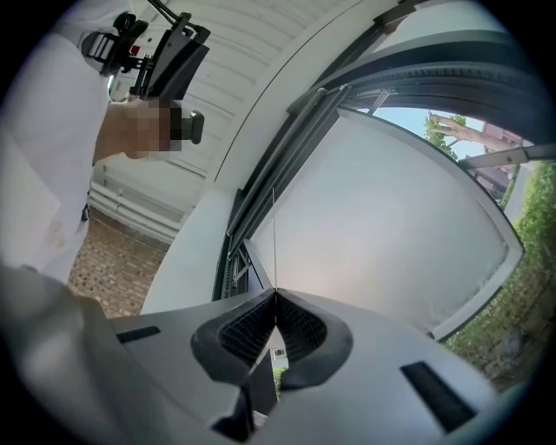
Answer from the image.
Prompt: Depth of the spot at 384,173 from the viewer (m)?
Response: 0.329 m.

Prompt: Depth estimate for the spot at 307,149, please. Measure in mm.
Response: 518 mm.

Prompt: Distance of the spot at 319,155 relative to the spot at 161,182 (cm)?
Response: 195.0 cm.

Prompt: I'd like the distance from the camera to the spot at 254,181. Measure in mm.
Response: 1271 mm.

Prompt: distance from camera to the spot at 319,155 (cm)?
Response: 51.5 cm.

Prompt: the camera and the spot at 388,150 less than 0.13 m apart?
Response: No.

